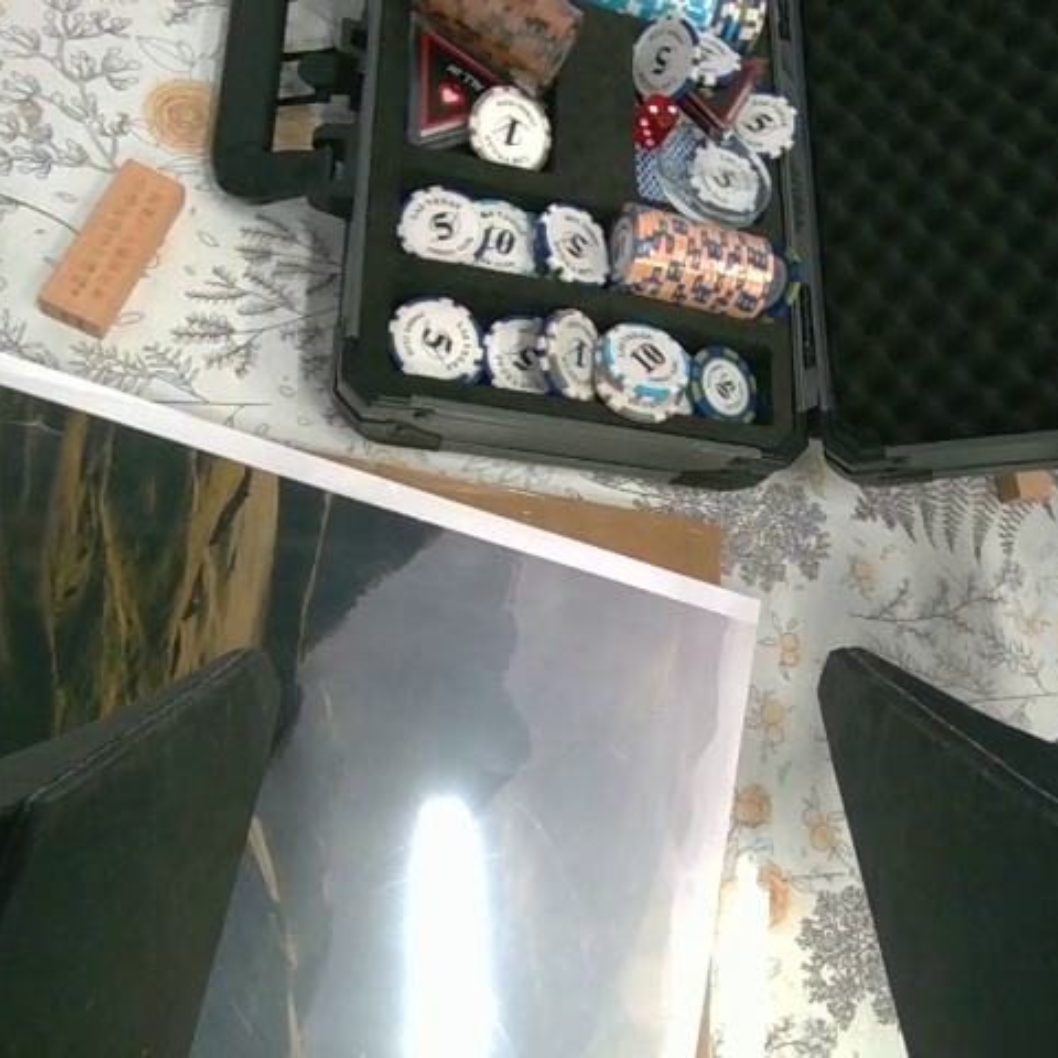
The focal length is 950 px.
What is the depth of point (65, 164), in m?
0.396
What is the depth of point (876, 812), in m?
0.125
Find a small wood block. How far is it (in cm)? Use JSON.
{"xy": [98, 274], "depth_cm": 37.5}
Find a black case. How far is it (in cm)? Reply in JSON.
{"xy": [1045, 210], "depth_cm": 43.2}
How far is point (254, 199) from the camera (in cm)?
40.2
